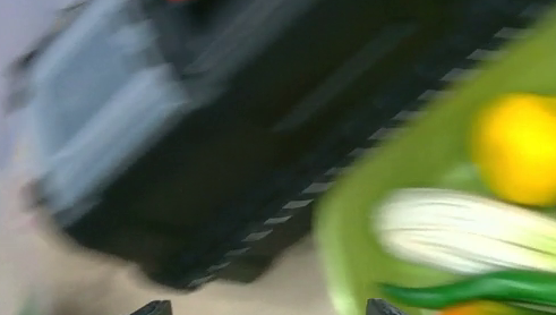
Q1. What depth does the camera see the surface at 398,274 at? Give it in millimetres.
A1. 361 millimetres.

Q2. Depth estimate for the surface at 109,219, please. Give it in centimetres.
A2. 29.2 centimetres.

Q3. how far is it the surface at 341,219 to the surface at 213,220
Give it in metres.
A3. 0.089 metres.

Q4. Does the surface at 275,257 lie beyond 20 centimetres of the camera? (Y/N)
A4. Y.

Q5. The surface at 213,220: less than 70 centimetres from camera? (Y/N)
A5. Y.

